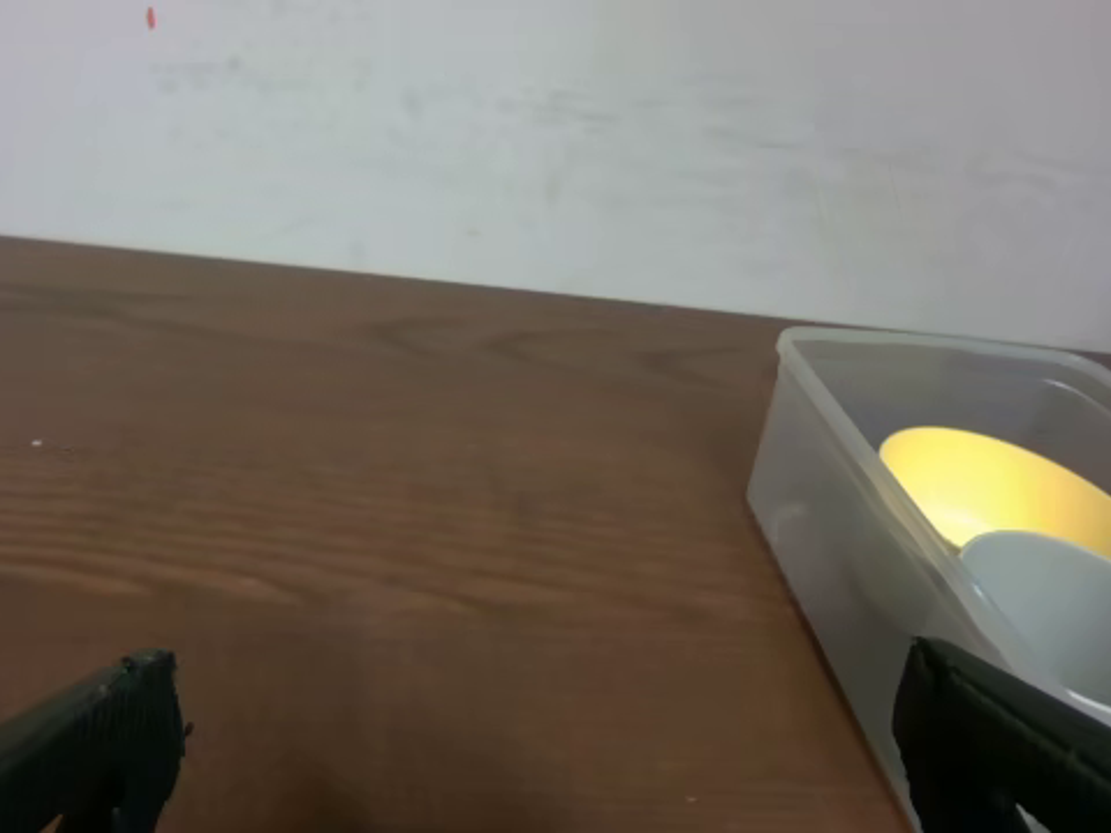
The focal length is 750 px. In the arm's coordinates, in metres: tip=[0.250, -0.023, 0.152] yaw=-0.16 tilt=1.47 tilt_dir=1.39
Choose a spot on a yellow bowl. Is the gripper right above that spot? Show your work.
Yellow bowl: at (984, 487)
Spot straight below the gripper: below the picture
Gap right in the picture: about 0.246 m
Gap up in the picture: about 0.230 m
Picture right, in the arm's axes = (cos(yaw), sin(yaw)) = (cos(-0.16), sin(-0.16)) = (0.987, -0.159)
Picture up, in the arm's axes = (-sin(yaw), cos(yaw)) = (0.159, 0.987)
Move = gap right * picture right + gap up * picture up = 0.246 * (0.987, -0.159) + 0.230 * (0.159, 0.987) = (0.279, 0.188) m
New position = tip + move = (0.250, -0.023) + (0.279, 0.188) = (0.529, 0.165) m
Length of the move = sqrt(0.279^2 + 0.188^2) = 0.336 m
Lined up (within 0.02 m)? 0.336 >= 0.02, so no
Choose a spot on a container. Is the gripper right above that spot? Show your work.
Container: at (880, 581)
Spot straight below the gripper: below the picture
Gap right in the picture: about 0.150 m
Gap up in the picture: about 0.141 m
Picture right, in the arm's axes = (cos(yaw), sin(yaw)) = (cos(-0.16), sin(-0.16)) = (0.987, -0.159)
Picture up, in the arm's axes = (-sin(yaw), cos(yaw)) = (0.159, 0.987)
Move = gap right * picture right + gap up * picture up = 0.150 * (0.987, -0.159) + 0.141 * (0.159, 0.987) = (0.170, 0.115) m
New position = tip + move = (0.250, -0.023) + (0.170, 0.115) = (0.420, 0.092) m
Length of the move = sqrt(0.170^2 + 0.115^2) = 0.205 m
Lined up (within 0.02 m)? 0.205 >= 0.02, so no
